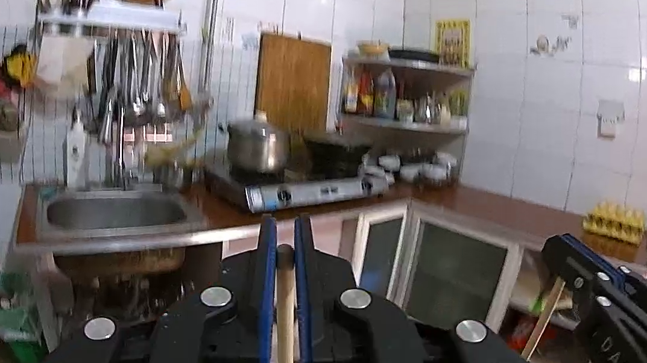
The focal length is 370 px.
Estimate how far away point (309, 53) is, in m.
1.85
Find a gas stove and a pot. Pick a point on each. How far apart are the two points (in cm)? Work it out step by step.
Gas stove: at (252, 192), depth: about 119.3 cm
Pot: at (259, 146), depth: about 131.8 cm
Offset in the image plane: about 14.7 cm
Depth offset = 131.8 - 119.3 = 12.5 cm
Total distance = sqrt(offset in the image plane^2 + depth offset^2) = sqrt(14.7^2 + 12.5^2) = 19.3 cm
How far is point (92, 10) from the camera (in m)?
1.20
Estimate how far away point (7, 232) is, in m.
1.15
